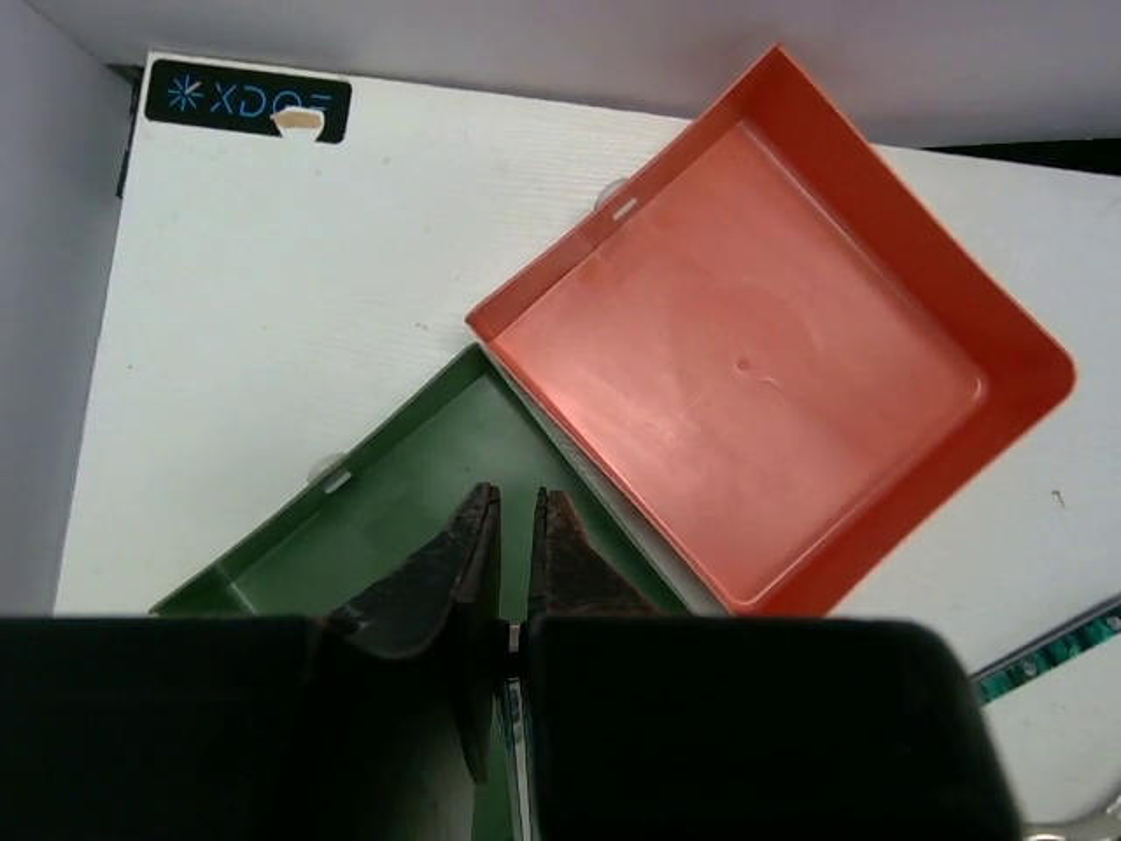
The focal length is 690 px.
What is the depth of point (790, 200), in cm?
35.3
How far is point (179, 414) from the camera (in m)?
0.361
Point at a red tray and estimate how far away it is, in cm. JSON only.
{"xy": [771, 403], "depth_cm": 35.0}
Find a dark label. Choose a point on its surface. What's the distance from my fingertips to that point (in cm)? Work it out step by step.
Where the fingertips would meet: pixel (522, 504), depth ≈ 14.9 cm
Dark label: pixel (246, 102), depth ≈ 36.6 cm
Ahead = object depth - fingertip depth = 36.6 - 14.9 = 21.7 cm
Right of the fingertips ≈ -15.7 cm
Down from the fingertips ≈ -19.1 cm
Straight-line distance = √(ahead² + right² + down²) = √(21.7² + (-15.7)² + (-19.1)²) = 32.9 cm
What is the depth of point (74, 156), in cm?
38.1
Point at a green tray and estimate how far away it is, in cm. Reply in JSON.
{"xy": [384, 510], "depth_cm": 35.4}
